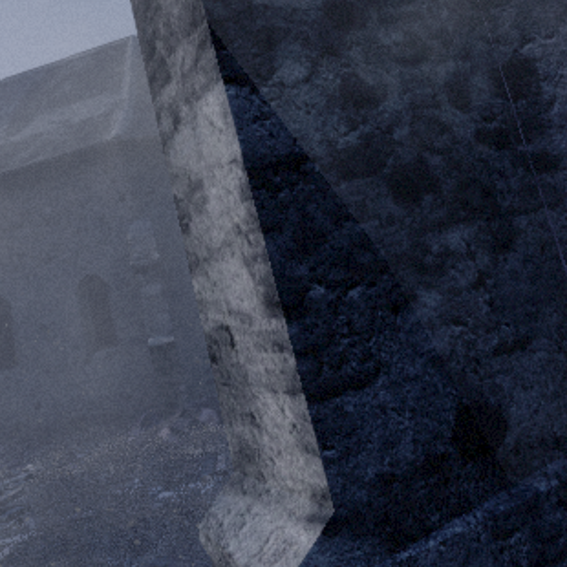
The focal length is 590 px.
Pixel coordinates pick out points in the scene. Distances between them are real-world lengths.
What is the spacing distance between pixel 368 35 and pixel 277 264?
0.89 metres

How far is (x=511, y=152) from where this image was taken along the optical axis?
224 centimetres

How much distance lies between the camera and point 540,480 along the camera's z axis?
2.07 metres

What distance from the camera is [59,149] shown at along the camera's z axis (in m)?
14.6

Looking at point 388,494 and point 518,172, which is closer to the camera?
point 388,494

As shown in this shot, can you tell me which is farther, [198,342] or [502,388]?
[198,342]

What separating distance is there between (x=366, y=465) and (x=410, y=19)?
58.5 inches

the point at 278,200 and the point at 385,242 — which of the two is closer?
the point at 278,200

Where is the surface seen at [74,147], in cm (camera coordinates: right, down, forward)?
(-549, -356, 1431)

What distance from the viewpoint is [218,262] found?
1.95 meters

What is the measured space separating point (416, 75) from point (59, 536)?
7.99 metres

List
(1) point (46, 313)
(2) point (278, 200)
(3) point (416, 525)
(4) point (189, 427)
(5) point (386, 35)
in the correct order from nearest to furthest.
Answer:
(2) point (278, 200), (3) point (416, 525), (5) point (386, 35), (4) point (189, 427), (1) point (46, 313)

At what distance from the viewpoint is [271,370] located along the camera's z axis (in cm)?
181

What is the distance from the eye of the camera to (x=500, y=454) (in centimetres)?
203

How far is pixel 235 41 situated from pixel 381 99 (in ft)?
1.78

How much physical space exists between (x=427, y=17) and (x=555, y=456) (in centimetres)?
155

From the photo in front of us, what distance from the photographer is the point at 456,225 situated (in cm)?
205

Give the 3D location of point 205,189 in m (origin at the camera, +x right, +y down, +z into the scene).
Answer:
(-0.27, -0.32, 1.92)

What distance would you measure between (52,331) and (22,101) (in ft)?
25.3

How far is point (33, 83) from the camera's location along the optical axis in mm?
17786

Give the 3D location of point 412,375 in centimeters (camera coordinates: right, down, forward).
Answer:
(36, 25, 188)

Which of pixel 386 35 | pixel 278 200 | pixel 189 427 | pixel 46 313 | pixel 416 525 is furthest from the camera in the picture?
pixel 46 313

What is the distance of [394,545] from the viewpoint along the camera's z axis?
1.78 meters
